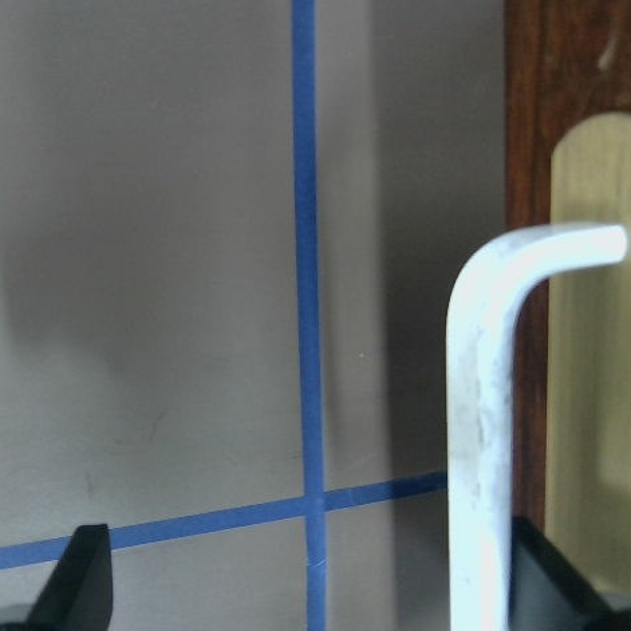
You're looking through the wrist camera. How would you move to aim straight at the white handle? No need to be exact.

Right 4 cm and up 7 cm

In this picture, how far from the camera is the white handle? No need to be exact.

12 cm

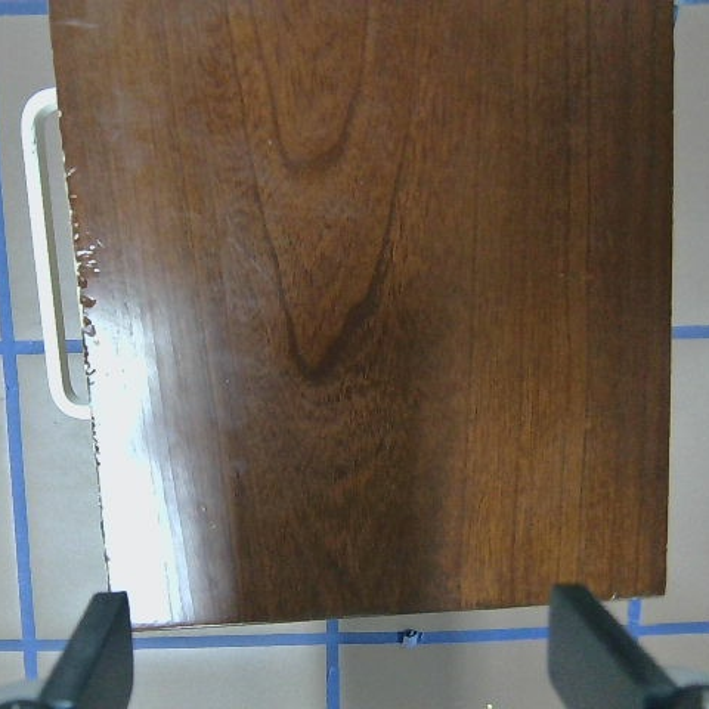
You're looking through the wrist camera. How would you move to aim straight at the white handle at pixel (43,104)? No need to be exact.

Left 13 cm and up 16 cm

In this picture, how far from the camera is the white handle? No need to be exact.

34 cm

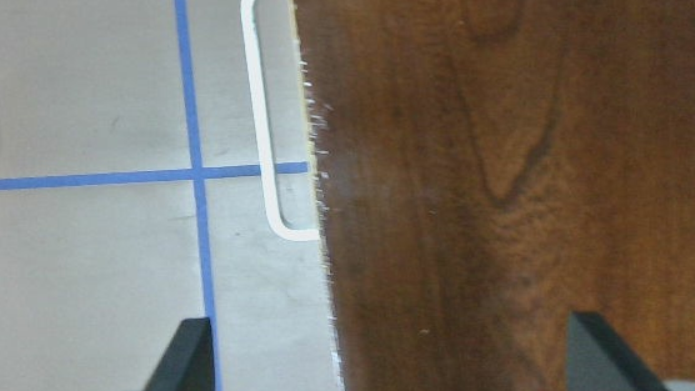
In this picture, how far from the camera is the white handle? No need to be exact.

53 cm

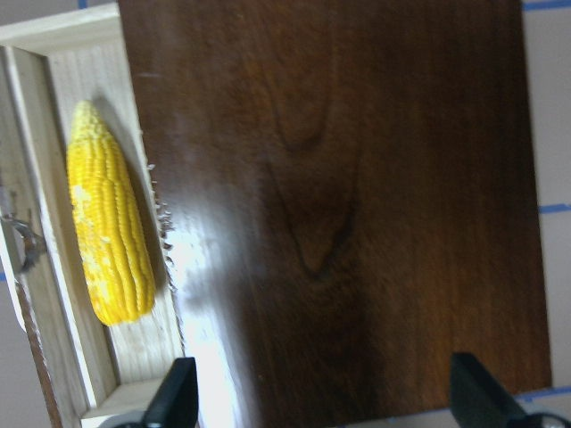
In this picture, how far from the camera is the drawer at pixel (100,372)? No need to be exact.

36 cm

